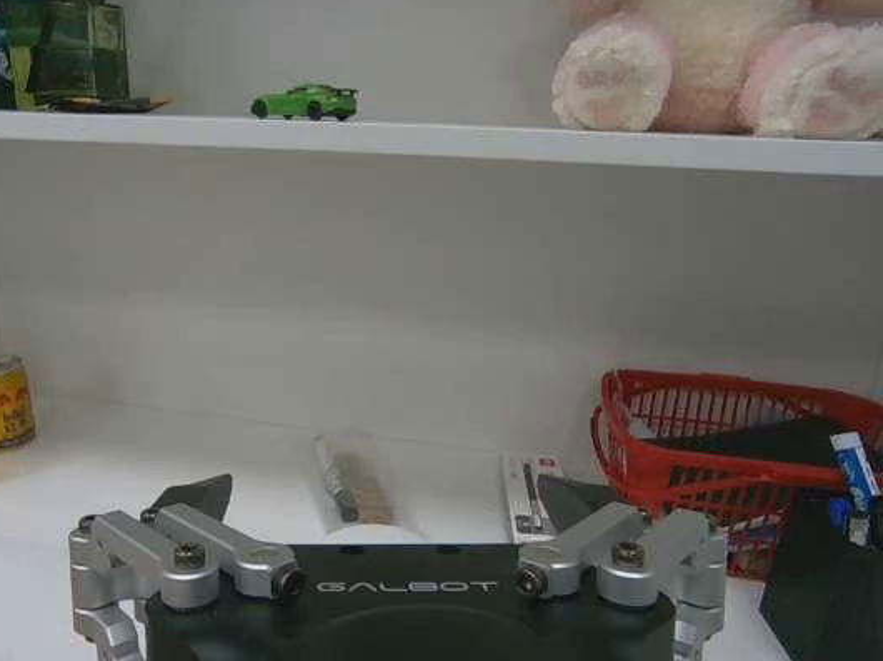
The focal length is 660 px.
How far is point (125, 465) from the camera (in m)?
0.679
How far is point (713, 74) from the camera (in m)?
0.440
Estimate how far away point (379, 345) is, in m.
0.712
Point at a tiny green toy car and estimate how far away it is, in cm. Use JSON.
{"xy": [304, 102], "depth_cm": 46.4}
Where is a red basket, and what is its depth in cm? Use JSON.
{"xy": [715, 435], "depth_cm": 63.0}
